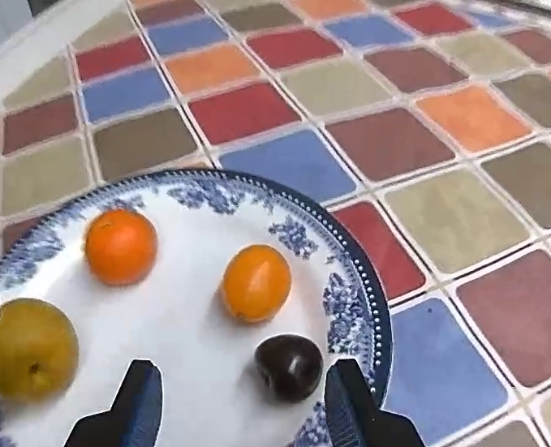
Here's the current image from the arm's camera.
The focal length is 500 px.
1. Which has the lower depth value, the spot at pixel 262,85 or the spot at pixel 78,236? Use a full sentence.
Checking the spot at pixel 262,85 against the spot at pixel 78,236, the one with less depth is the spot at pixel 78,236.
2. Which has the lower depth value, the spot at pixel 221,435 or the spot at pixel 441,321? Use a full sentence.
Checking the spot at pixel 221,435 against the spot at pixel 441,321, the one with less depth is the spot at pixel 221,435.
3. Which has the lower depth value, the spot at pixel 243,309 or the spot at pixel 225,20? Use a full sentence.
Checking the spot at pixel 243,309 against the spot at pixel 225,20, the one with less depth is the spot at pixel 243,309.
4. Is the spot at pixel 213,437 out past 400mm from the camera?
No
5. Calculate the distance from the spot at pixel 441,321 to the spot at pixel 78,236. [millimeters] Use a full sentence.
The straight-line distance between the spot at pixel 441,321 and the spot at pixel 78,236 is 205mm.
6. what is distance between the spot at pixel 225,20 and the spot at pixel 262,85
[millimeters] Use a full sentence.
distance from the spot at pixel 225,20 to the spot at pixel 262,85 is roughly 135mm
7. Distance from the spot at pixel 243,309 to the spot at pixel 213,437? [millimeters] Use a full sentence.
The straight-line distance between the spot at pixel 213,437 and the spot at pixel 243,309 is 60mm.
